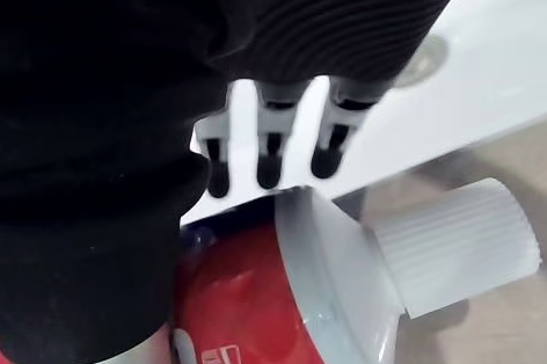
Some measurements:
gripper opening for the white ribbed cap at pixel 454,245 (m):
0.031
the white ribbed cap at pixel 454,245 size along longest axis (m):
0.044
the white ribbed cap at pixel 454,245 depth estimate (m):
0.103
